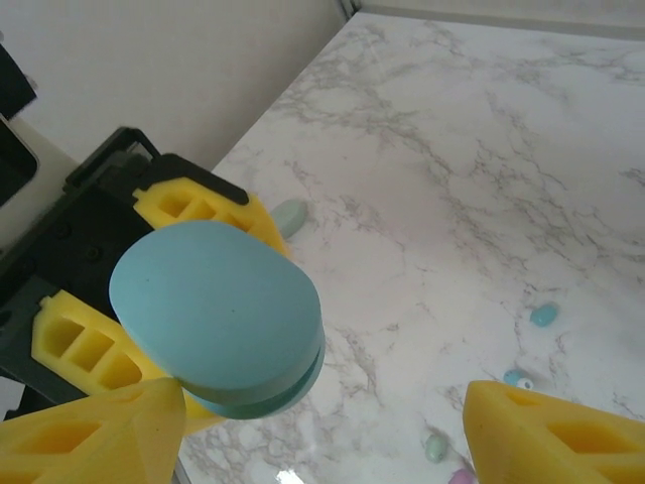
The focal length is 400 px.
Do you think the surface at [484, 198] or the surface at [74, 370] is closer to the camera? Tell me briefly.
The closer one is the surface at [74, 370].
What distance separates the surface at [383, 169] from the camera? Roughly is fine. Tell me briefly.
Estimated at 53 centimeters.
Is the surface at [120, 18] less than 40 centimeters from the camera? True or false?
false
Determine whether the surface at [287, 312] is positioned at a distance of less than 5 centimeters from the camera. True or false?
false
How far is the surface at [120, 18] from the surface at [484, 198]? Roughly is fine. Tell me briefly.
Around 57 centimeters.
